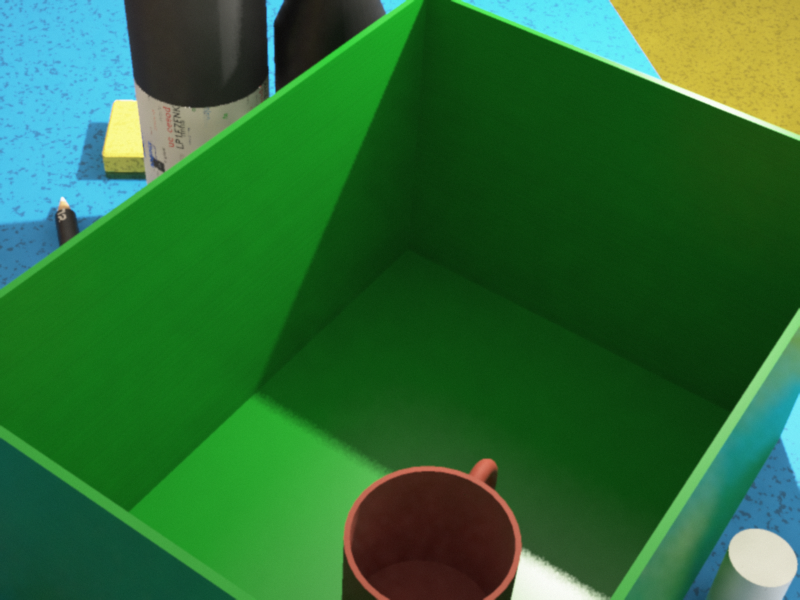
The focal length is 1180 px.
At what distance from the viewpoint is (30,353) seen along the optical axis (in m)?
0.562

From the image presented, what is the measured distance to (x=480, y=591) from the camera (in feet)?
2.220

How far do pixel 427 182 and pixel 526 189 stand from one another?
0.083 m

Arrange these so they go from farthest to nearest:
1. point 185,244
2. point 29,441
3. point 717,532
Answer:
point 717,532, point 185,244, point 29,441

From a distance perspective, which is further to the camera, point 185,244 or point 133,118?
point 133,118

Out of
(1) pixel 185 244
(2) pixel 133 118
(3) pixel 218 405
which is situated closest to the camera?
(1) pixel 185 244

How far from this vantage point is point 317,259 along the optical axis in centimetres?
76.8

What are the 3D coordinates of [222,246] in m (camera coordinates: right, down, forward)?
(-0.100, -0.030, 0.664)

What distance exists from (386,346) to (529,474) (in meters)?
0.139

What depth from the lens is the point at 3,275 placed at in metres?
0.848

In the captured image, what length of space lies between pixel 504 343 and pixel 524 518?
14.6 cm

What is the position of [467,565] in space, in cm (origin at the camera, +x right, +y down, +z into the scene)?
(3.9, 15.2, 67.7)

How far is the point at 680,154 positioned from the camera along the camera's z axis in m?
0.693

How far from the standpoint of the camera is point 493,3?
114.8 centimetres

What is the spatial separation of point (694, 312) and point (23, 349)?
1.367ft

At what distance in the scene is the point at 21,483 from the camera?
0.488 meters

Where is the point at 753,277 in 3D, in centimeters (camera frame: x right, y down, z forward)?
(21.3, -1.4, 71.3)

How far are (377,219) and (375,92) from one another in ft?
0.364

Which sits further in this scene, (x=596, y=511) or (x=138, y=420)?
(x=596, y=511)

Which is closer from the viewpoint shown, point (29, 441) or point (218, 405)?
point (29, 441)

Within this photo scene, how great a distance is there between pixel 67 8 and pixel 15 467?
725 mm

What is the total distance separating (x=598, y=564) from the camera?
698 millimetres

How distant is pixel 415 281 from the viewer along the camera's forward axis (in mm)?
862
